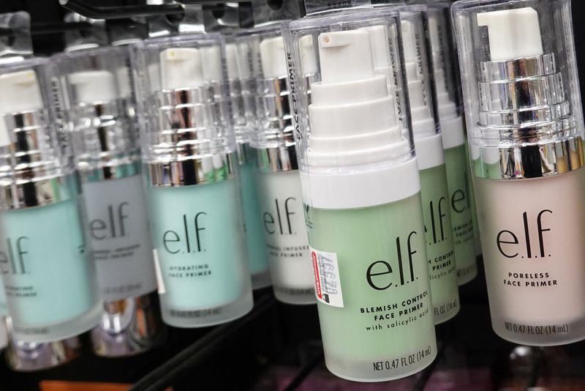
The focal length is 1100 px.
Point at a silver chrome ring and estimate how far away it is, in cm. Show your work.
Position in the image: (191, 170)
Opposite edges: (148, 176), (233, 165)
Apparent span = sqrt((233 - 148)**2 + (176 - 165)**2) = 86 px
Physical span ~ 2.7 cm
Depth = focal length * physical span / apparent span = 1100 * 2.7 / 86 = 34.5 cm
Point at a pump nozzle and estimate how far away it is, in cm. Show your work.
Position in the image: (512, 33)
Opposite edges: (477, 22), (542, 42)
Apparent span = sqrt((542 - 477)**2 + (42 - 22)**2) = 68 px
Physical span ~ 1.9 cm
Depth = focal length * physical span / apparent span = 1100 * 1.9 / 68 = 30.7 cm
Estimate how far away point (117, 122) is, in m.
0.385
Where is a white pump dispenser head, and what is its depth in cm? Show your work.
Position in the image: (352, 128)
Opposite edges: (346, 30), (358, 206)
Apparent span = sqrt((358 - 346)**2 + (206 - 30)**2) = 176 px
Physical span ~ 4.8 cm
Depth = focal length * physical span / apparent span = 1100 * 4.8 / 176 = 30.0 cm
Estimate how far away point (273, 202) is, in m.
0.363
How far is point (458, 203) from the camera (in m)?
0.355
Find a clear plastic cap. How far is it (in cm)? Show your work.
Position in the image: (349, 91)
Opposite edges: (341, 12), (356, 170)
Apparent span = sqrt((356 - 341)**2 + (170 - 12)**2) = 159 px
Physical span ~ 4.3 cm
Depth = focal length * physical span / apparent span = 1100 * 4.3 / 159 = 29.7 cm
